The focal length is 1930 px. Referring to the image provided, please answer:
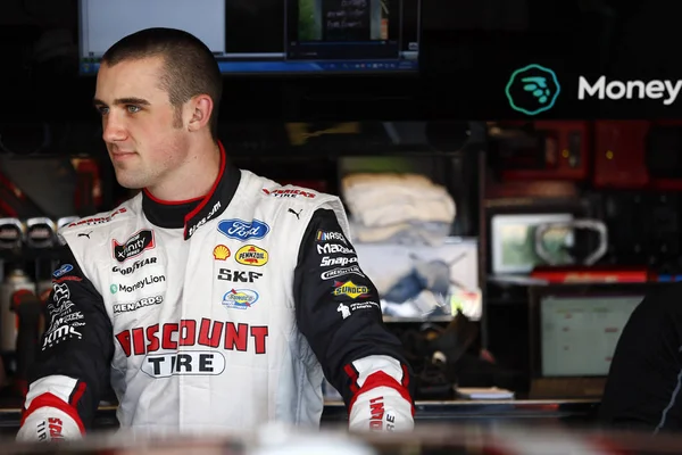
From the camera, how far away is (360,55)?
220 inches

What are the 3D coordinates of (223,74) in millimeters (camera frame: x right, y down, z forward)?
(-339, -441, 5560)

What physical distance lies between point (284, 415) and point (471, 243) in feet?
14.4

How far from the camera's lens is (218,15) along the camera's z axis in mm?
5528

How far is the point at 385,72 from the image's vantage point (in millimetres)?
5584

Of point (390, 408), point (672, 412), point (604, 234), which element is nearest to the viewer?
point (390, 408)

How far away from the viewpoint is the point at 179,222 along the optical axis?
4111 millimetres

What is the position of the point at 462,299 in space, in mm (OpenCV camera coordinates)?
(520, 310, 8285)

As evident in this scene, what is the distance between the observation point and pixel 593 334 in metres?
7.04

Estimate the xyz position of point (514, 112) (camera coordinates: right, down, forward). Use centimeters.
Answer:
(50, -33, 559)

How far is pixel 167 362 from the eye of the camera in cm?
398

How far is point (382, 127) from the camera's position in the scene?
633 cm

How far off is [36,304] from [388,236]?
2.07 m

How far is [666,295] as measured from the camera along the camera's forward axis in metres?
4.89

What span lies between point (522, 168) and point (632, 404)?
457cm

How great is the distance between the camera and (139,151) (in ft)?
12.9

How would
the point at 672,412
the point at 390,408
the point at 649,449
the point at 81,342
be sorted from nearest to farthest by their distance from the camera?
the point at 649,449 < the point at 390,408 < the point at 81,342 < the point at 672,412

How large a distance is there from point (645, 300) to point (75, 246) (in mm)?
1585

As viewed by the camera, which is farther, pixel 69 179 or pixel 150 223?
pixel 69 179

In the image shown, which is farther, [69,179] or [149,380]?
[69,179]

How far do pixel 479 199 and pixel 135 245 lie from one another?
4.47 meters

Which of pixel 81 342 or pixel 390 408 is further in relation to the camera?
pixel 81 342

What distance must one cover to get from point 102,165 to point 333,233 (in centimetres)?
382
